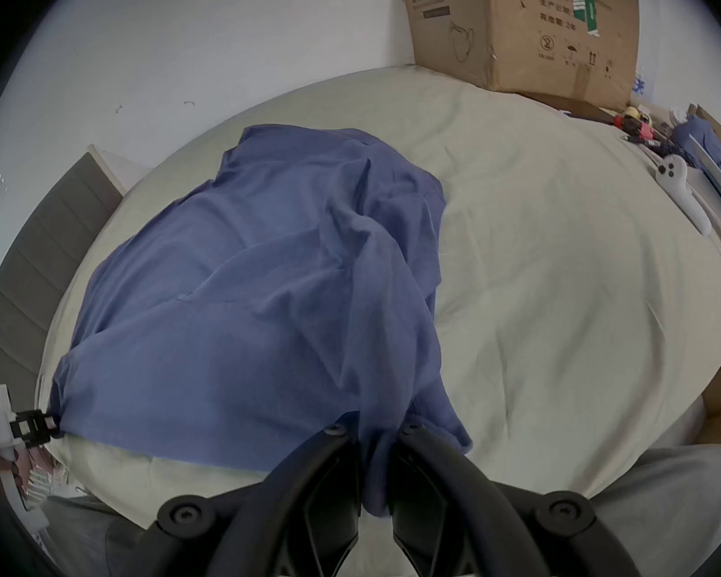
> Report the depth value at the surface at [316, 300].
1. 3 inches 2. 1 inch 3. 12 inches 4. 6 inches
4
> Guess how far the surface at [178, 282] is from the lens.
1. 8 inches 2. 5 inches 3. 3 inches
1
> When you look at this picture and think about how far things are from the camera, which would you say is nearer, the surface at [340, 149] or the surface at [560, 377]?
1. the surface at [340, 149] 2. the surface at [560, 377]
2
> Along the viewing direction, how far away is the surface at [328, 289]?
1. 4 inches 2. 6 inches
2
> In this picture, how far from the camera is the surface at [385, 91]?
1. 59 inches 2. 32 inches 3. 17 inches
3
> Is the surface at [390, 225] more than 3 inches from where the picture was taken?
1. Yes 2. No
1
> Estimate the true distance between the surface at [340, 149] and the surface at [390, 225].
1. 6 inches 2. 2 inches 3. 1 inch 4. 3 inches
1
